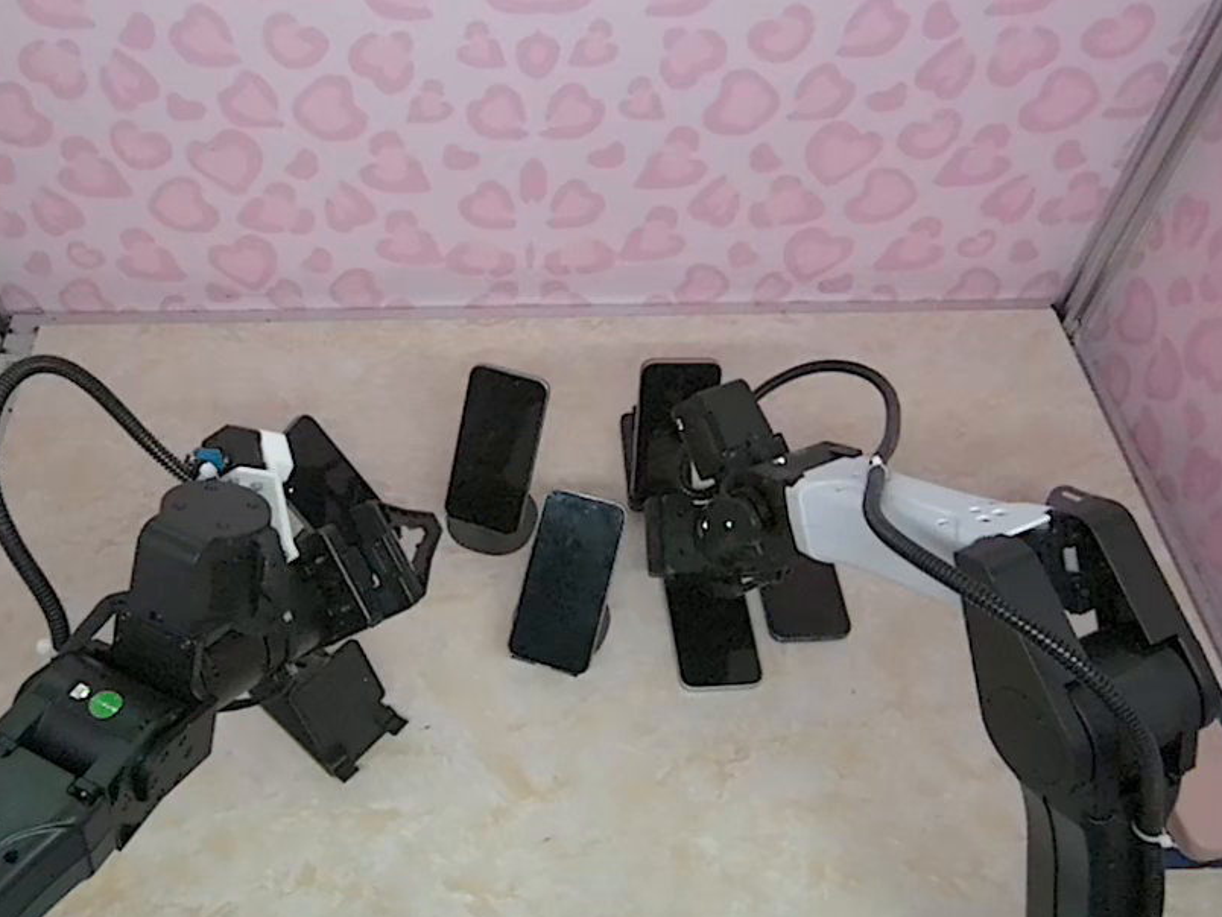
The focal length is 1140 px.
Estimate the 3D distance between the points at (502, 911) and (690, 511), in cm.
34.4
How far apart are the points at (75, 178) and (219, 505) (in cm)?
66.0
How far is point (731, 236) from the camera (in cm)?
119.5
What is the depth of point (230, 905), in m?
0.84
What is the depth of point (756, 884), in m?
0.86
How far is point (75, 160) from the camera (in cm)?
111.0
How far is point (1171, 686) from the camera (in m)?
0.55
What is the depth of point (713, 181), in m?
1.14
